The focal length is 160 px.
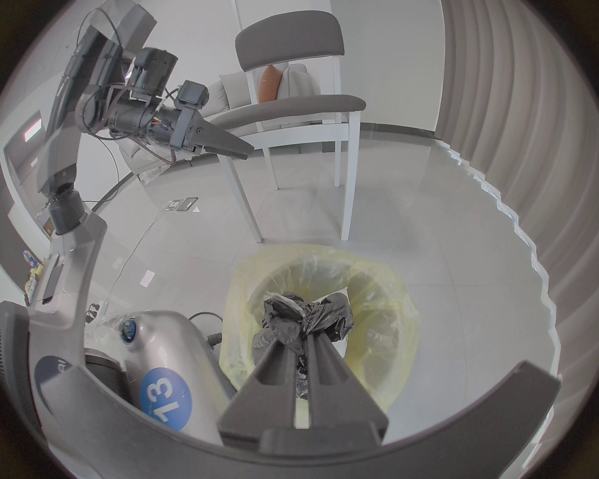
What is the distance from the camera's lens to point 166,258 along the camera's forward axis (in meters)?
0.651

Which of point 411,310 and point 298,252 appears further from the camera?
point 298,252

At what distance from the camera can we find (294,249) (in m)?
0.276

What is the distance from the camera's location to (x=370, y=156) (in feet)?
3.465

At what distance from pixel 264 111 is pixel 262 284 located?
33.4cm

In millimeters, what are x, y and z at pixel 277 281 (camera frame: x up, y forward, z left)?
(-65, 248, 34)

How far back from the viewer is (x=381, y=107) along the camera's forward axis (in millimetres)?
1266

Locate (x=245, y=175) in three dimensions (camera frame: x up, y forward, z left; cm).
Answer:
(46.5, 108.3, 38.5)

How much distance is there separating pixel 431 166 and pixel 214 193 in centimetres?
154.5

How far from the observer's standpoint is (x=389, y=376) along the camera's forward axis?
0.145 metres

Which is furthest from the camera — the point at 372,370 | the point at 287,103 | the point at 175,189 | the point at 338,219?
the point at 175,189

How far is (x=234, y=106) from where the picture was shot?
1.340 m

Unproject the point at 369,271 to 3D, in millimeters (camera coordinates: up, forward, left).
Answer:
(-49, 238, -110)

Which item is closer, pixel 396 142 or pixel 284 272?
pixel 284 272

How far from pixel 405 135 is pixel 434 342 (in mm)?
2009

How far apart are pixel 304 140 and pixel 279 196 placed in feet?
1.681

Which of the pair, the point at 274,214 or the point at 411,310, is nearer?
the point at 411,310

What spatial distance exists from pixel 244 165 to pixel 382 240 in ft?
3.880

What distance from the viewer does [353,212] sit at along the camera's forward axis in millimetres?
687

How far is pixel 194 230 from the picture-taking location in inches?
29.68

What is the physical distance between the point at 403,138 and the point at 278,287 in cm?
191.0

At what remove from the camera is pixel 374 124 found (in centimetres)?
142.0

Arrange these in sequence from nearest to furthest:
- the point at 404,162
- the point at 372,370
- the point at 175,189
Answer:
1. the point at 372,370
2. the point at 404,162
3. the point at 175,189
